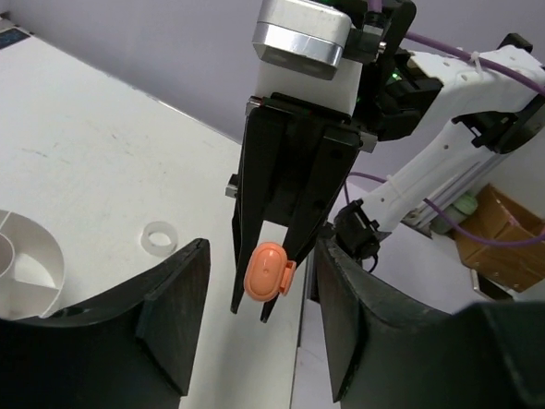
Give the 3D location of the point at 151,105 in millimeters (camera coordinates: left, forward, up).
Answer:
(252, 754, 206)

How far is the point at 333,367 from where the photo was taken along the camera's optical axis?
0.104m

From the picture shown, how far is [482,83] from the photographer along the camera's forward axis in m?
0.363

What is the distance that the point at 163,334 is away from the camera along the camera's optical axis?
9.0 cm

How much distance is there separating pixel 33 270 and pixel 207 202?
29.3cm

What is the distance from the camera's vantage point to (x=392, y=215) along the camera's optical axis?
22.31 inches

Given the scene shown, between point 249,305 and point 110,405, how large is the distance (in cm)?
50.0

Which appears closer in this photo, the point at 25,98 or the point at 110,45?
the point at 25,98

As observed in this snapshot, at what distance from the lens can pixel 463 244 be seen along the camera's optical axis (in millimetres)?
964

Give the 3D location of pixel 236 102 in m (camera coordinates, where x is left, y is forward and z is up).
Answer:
(0.080, 0.819, 0.229)

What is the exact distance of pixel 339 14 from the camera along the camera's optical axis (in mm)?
161

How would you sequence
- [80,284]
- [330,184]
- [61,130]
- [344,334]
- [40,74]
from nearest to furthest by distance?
[344,334], [330,184], [80,284], [61,130], [40,74]

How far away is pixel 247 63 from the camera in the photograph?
0.761 meters

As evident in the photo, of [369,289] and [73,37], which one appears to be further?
[73,37]

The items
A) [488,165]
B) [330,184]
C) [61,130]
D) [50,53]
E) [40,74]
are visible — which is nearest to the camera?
[330,184]

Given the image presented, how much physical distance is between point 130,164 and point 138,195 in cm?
6.8

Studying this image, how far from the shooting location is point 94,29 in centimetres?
75.3

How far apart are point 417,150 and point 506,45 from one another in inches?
16.95

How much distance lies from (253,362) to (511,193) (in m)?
0.841

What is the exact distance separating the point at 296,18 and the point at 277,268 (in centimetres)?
11.2

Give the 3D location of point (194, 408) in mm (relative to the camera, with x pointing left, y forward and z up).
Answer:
(92, 423, -241)

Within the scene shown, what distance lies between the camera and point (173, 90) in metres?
0.817
